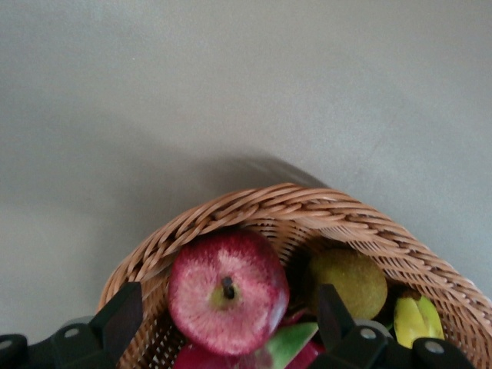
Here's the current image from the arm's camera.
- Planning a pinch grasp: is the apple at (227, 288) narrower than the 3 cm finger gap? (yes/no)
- no
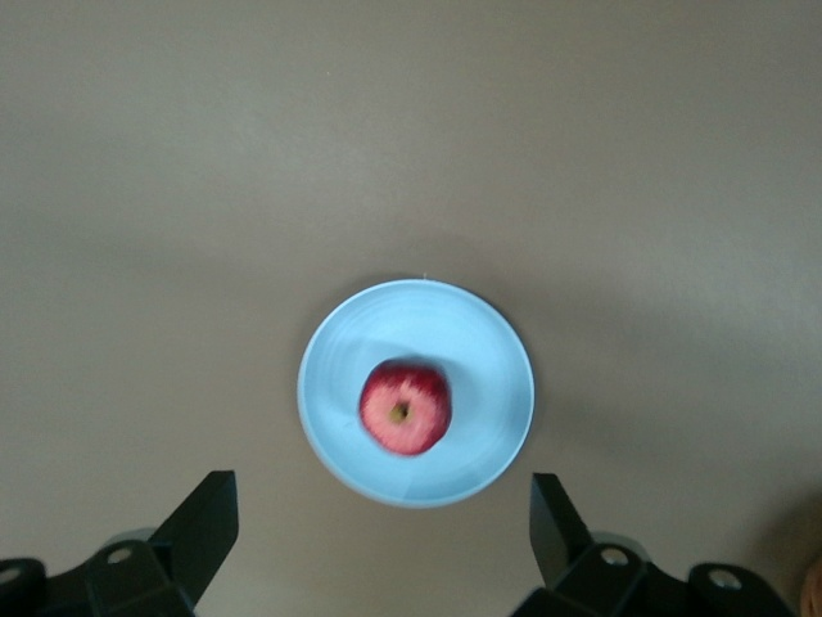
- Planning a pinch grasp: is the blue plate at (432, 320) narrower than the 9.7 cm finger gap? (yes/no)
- no
